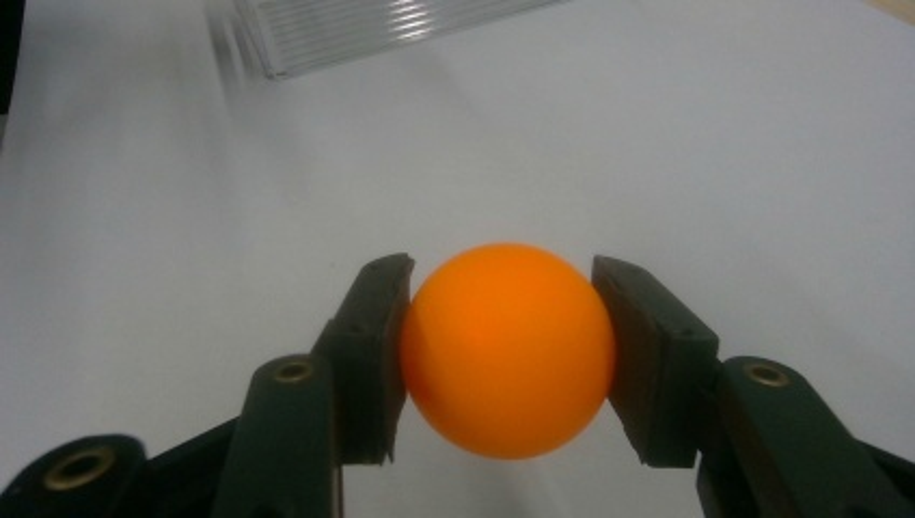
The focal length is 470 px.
width of the orange ball @ 506,337 in scene: 1.5 inches
lens-to-orange ball @ 506,337 distance: 3.0 inches
